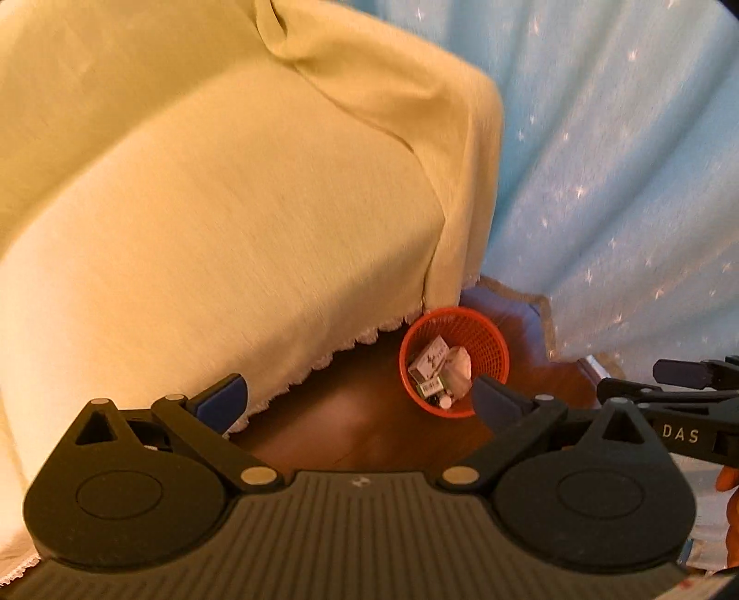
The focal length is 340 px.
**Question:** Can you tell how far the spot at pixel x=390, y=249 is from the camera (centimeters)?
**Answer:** Estimated at 44.1 centimeters.

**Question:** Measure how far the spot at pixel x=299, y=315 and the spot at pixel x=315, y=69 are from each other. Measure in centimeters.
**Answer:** Approximately 46.7 centimeters.

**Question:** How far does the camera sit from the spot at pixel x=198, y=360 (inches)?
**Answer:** It's 14.8 inches away.

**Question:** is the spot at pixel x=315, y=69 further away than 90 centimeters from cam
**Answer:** no

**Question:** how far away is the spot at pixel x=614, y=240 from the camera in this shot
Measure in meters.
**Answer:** I'd estimate 0.428 meters.

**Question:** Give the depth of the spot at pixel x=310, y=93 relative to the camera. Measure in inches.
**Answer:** 21.3 inches or so.

